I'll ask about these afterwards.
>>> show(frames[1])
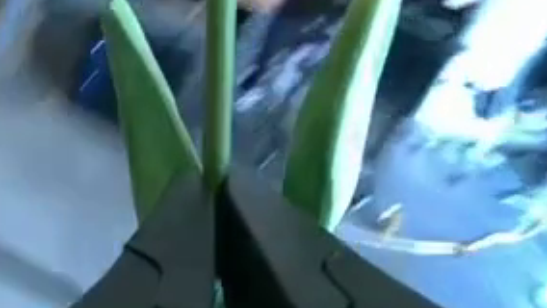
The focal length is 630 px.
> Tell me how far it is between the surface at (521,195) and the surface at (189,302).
About 4.79 meters
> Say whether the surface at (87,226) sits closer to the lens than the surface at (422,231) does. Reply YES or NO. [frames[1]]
YES
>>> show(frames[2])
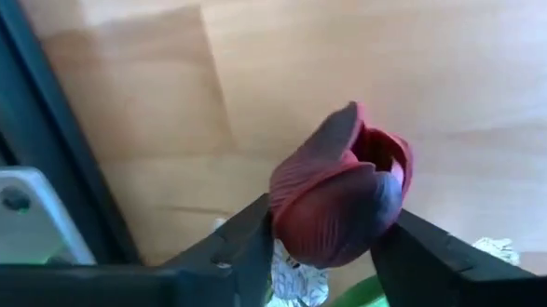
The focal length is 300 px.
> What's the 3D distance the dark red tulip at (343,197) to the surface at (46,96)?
About 0.11 meters
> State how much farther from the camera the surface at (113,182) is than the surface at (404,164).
About 0.05 meters
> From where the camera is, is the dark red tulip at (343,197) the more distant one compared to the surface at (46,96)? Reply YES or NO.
NO
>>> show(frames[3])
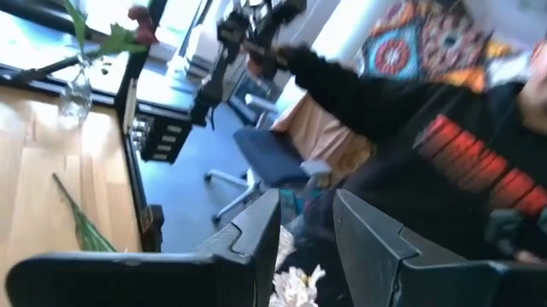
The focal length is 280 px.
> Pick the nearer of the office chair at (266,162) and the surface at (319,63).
The surface at (319,63)
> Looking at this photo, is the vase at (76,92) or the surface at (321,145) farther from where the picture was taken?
The surface at (321,145)
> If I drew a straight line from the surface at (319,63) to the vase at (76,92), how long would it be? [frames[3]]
About 0.61 meters
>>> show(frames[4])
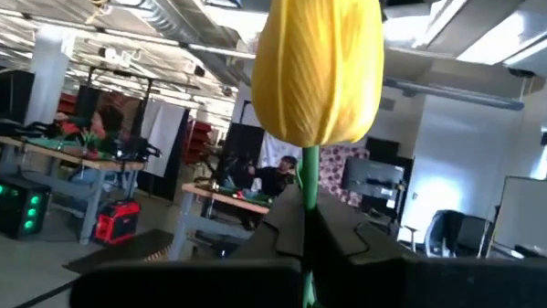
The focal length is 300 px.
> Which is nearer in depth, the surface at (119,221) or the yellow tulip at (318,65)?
The yellow tulip at (318,65)
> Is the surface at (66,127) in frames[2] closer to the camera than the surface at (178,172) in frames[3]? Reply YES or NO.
YES
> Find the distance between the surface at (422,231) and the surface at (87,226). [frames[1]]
About 1.89 meters
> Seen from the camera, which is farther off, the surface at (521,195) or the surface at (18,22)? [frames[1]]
The surface at (521,195)
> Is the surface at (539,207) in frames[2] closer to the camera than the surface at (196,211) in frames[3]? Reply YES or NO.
YES
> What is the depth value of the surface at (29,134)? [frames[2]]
About 0.11 meters
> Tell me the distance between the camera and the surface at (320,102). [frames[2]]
About 0.09 meters
